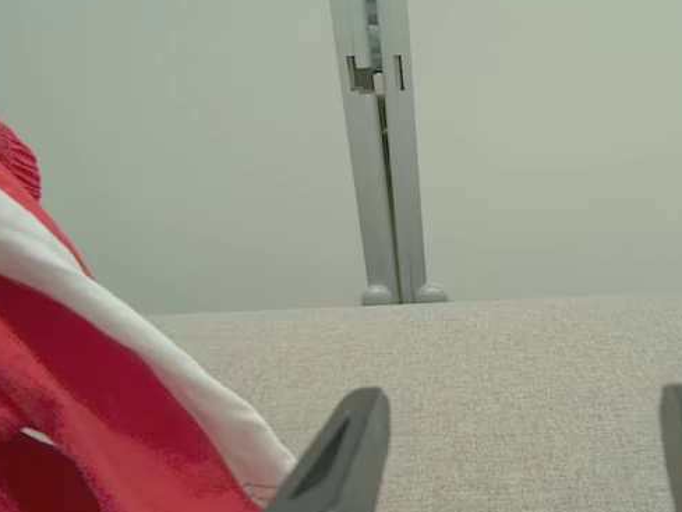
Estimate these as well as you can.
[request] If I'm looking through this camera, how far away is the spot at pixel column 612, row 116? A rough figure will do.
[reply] 74 centimetres
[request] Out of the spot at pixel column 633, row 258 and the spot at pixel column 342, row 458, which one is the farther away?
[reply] the spot at pixel column 633, row 258
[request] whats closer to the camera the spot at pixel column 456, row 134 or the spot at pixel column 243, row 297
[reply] the spot at pixel column 456, row 134
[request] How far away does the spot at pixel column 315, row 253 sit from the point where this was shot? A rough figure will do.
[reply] 87 centimetres
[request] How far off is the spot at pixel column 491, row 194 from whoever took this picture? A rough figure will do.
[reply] 80 centimetres
